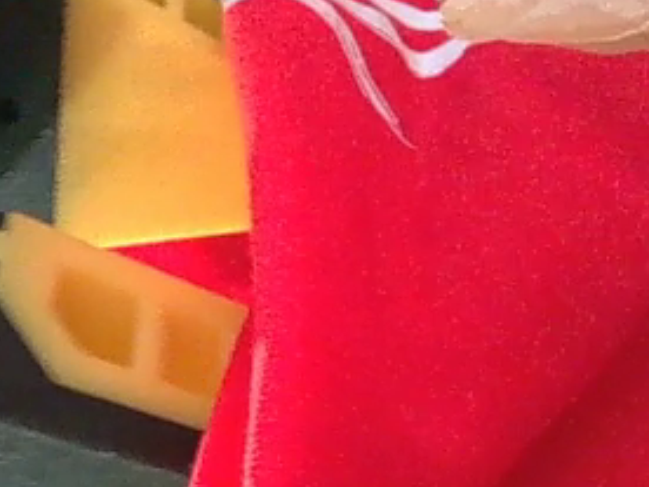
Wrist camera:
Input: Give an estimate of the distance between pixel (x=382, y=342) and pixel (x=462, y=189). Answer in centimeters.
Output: approx. 3.2 cm
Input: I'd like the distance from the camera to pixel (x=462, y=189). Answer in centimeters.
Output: approx. 12.0 cm
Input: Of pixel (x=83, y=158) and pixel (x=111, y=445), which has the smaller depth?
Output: pixel (x=111, y=445)
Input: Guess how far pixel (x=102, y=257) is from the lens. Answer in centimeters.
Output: approx. 9.9 cm
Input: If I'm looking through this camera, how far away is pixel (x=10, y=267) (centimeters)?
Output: approx. 9.1 cm
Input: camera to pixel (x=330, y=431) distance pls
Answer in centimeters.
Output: approx. 8.4 cm
